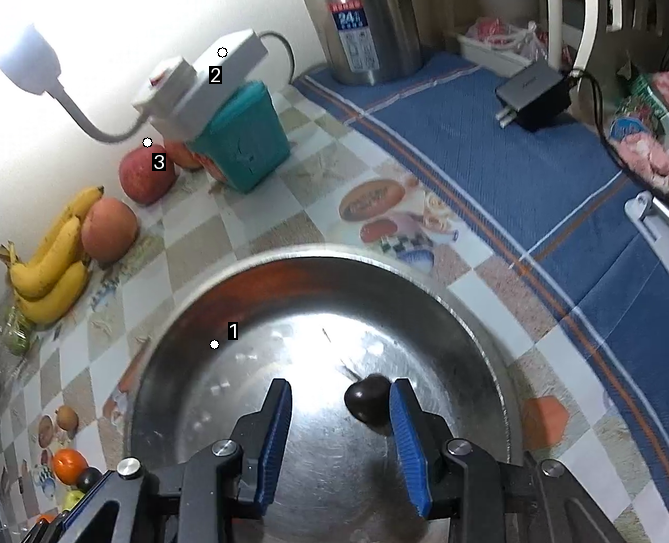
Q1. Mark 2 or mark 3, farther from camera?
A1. Mark 3

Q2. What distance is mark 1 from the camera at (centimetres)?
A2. 20.7 centimeters

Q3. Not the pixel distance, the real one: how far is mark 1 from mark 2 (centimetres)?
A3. 23.7 centimeters

